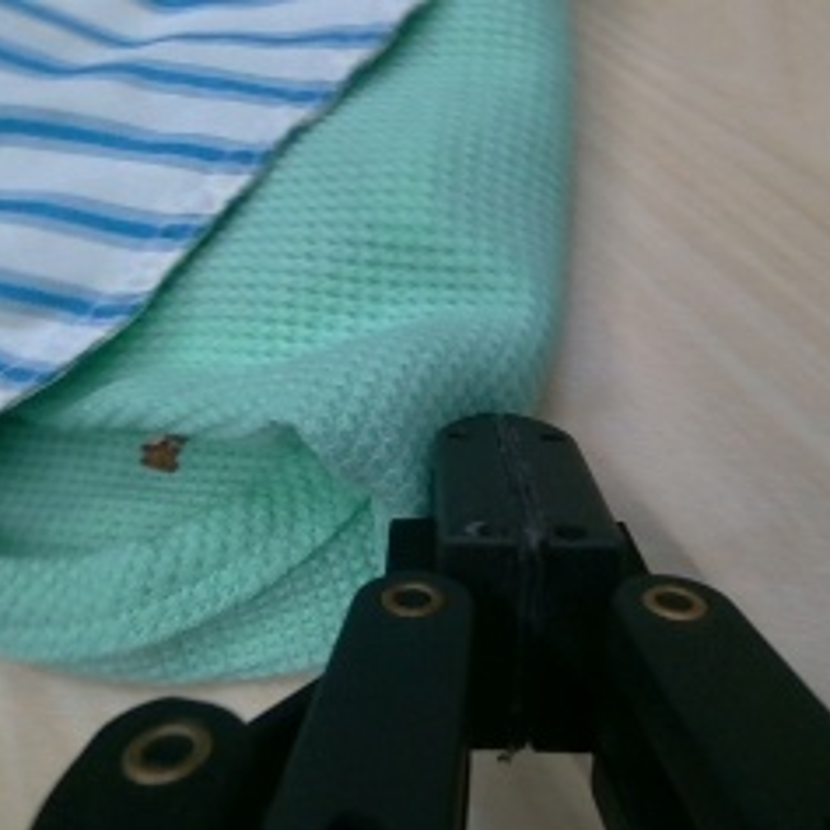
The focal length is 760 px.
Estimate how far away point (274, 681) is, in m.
0.09
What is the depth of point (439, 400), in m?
0.09
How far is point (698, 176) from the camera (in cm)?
13.8
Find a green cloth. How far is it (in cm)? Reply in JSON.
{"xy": [348, 323], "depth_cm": 10.0}
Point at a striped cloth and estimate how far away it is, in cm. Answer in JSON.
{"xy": [96, 117], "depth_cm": 11.3}
